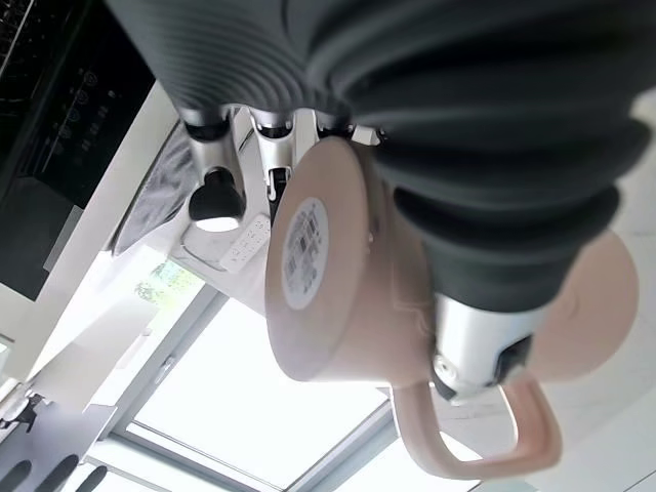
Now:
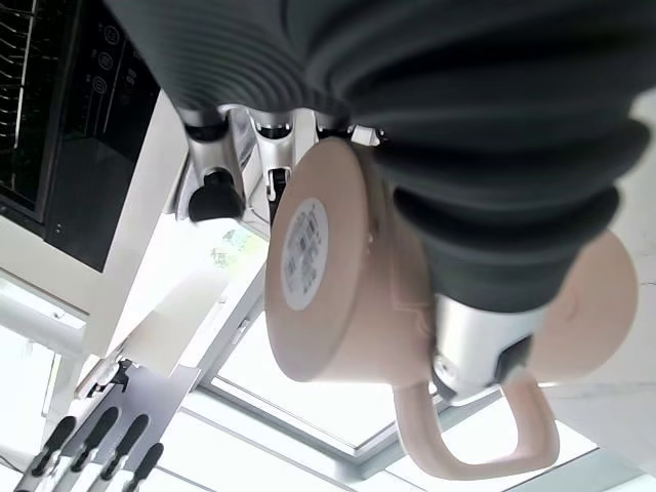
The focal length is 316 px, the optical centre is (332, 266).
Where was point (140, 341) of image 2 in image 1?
[54, 375]
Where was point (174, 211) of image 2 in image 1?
[111, 249]
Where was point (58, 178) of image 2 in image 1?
[6, 215]
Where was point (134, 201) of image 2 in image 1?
[79, 238]
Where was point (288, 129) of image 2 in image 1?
on the gripper
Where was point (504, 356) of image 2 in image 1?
on the gripper
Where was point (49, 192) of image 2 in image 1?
out of view
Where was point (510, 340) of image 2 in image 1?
on the gripper
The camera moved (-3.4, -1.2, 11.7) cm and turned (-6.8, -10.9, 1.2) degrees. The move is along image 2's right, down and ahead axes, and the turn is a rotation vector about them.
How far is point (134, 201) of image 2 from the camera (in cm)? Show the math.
Match in image 1: (79, 238)
Lens distortion: small
Corrected for the turn = (79, 238) rotated by (6.8, 10.9, -1.2) degrees = (162, 209)
Parallax in x = 162 - 134 = 28 px
Pixels from centre = 162 - 332 = -170 px
Depth = (focal length * move right - pixels from centre * move ahead) / parallax = (316 * (-3.4) - (-170) * 11.7) / 28 = (-1074.4 - (-1989)) / 28 = 914.6 / 28 = 32.7 cm
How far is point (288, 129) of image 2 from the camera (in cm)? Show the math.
Match in image 1: it moves with the camera, so can't triangulate
Depth by eye ~ 14.4 cm
